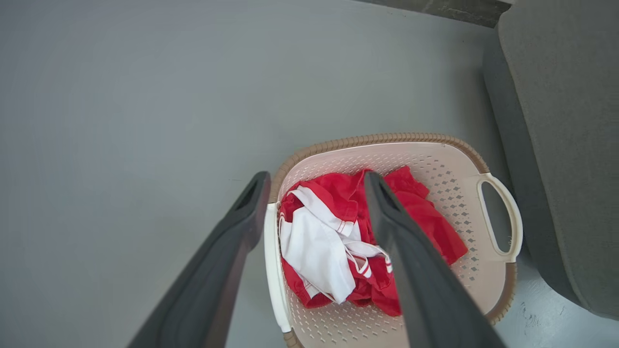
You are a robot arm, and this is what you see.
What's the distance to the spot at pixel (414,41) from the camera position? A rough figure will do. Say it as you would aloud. fifty-one centimetres
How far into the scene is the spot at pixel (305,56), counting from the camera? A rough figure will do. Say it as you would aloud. forty-three centimetres
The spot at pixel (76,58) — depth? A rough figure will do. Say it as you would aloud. thirty-four centimetres
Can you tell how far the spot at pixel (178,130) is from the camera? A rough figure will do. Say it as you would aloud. thirty-five centimetres
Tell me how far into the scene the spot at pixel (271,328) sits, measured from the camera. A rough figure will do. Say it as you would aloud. thirty-two centimetres
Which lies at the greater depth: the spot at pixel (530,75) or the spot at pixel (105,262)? the spot at pixel (530,75)
